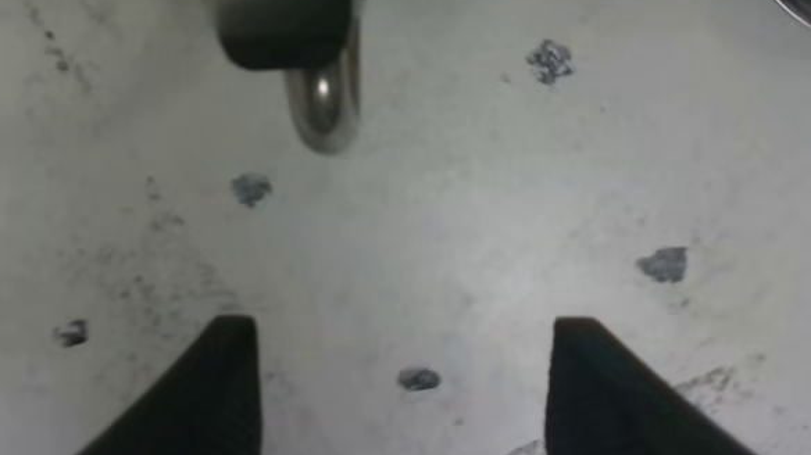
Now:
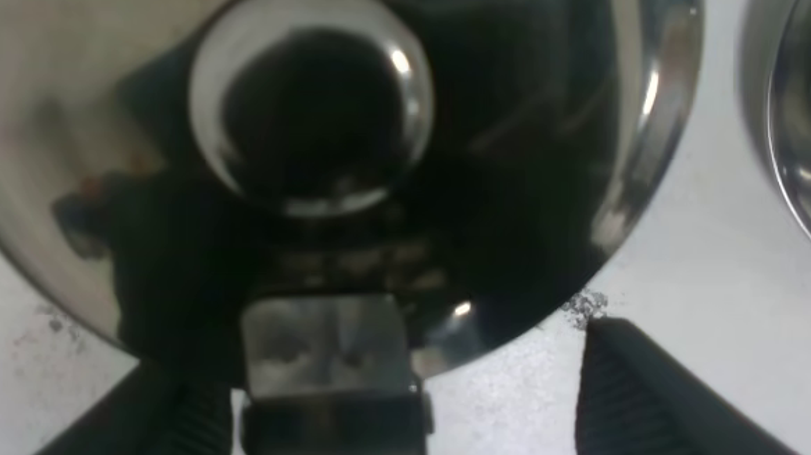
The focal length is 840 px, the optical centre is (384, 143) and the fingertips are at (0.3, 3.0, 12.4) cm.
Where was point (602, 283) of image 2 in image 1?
[563, 31]
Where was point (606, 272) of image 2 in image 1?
[563, 7]
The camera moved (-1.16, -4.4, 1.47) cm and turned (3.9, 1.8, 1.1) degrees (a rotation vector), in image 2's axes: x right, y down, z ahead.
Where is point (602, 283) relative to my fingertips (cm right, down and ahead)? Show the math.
Match in image 1: (563, 31)
Lens distortion: small
Corrected for the turn = (563, 31) rotated by (-3.9, -1.8, -1.1) degrees = (533, 86)
Disparity in y = 86 - 283 = -197 px
Pixels from centre = 86 - 143 = -57 px
Depth = (focal length * move down - pixels from centre * move ahead) / disparity = (840 * (-4.4) - (-57) * 1.47) / (-197) = (-3696 - (-83.79)) / (-197) = -3612.21 / (-197) = 18.3 cm
Right of the camera = (x - centre x) * depth / focal length = (602 - 384) * 18.3 / 840 = 4.7 cm
Down from the camera = (y - centre y) * depth / focal length = (283 - 143) * 18.3 / 840 = 3.0 cm
From the fingertips = (right, down, depth) - fingertips = (4.7, 3.0, 18.3) - (0.3, 3.0, 12.4) = (4.4, 0.0, 5.9) cm
Between the fingers? no
